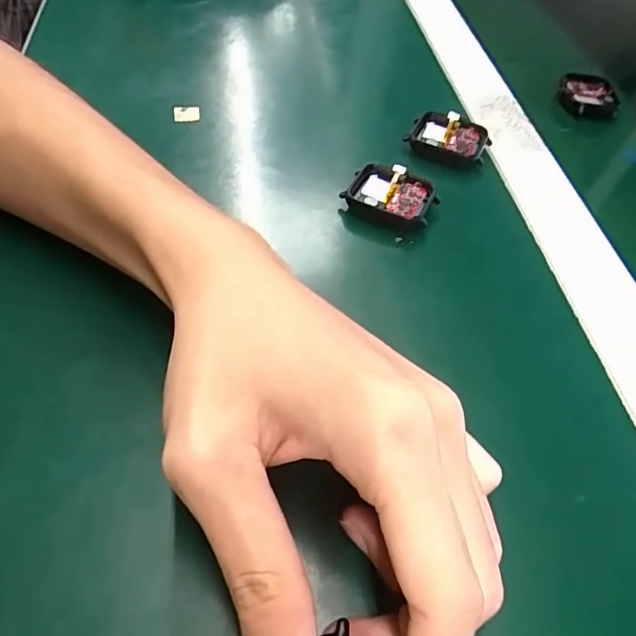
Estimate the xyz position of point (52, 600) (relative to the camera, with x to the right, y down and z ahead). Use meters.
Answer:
(-0.084, 0.089, 0.167)

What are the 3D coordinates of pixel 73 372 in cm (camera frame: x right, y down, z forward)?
(-10.0, 2.2, 21.6)

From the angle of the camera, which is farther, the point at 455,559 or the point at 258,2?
the point at 258,2

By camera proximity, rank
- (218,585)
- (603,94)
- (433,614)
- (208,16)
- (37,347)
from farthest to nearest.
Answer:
(208,16)
(603,94)
(37,347)
(218,585)
(433,614)

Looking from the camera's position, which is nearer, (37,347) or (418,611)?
(418,611)

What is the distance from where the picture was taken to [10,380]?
21.4 centimetres

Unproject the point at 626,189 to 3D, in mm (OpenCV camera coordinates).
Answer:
(492, -206, 843)

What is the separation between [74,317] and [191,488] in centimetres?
12.3

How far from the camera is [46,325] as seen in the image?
0.227 meters

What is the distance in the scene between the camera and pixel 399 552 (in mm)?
133

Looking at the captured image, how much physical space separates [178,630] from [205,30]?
0.404m

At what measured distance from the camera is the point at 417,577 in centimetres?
13.2

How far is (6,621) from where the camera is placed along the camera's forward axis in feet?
0.536

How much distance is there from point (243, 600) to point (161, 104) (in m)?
0.297

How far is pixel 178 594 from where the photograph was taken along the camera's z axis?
0.171 m

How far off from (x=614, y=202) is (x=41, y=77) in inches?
34.15

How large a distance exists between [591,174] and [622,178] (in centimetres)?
4.5

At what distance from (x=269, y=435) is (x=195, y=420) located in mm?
21

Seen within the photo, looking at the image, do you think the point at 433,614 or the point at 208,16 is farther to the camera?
the point at 208,16

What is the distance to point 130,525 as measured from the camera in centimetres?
17.7

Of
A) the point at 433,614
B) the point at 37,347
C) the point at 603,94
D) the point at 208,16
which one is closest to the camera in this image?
the point at 433,614

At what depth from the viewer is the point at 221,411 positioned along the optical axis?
0.149 meters

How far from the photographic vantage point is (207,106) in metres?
0.337
